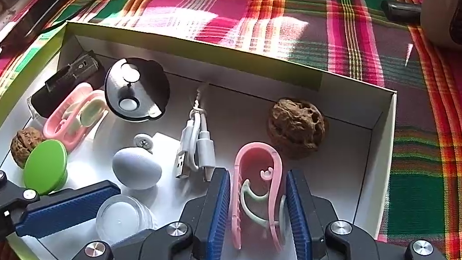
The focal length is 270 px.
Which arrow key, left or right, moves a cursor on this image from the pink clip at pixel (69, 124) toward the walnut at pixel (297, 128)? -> right
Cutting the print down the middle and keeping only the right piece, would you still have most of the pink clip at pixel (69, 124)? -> no
